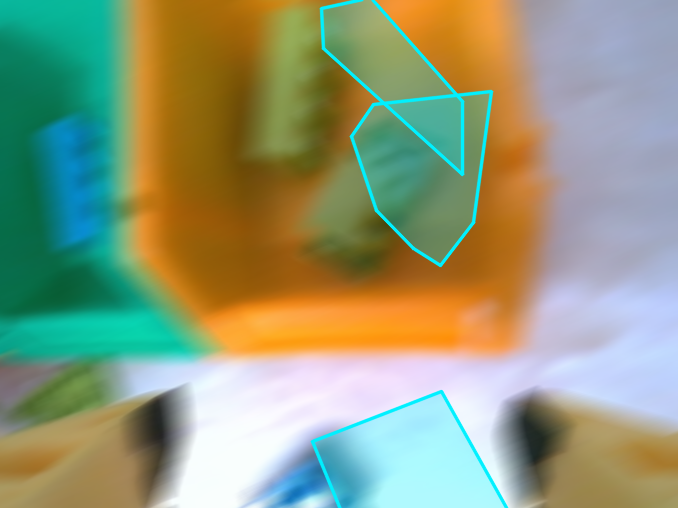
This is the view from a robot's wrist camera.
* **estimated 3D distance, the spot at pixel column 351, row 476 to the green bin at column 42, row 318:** 15.9 cm
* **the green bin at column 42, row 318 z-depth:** 18.8 cm
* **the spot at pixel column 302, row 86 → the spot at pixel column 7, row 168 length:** 17.0 cm
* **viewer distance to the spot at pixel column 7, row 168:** 21.9 cm
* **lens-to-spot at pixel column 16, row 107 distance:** 22.2 cm
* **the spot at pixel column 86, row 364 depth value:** 22.6 cm
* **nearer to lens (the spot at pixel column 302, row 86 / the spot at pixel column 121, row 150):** the spot at pixel column 121, row 150
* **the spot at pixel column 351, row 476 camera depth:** 18.9 cm
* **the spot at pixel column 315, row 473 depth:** 17.5 cm
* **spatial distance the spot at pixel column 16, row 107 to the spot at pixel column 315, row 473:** 24.2 cm
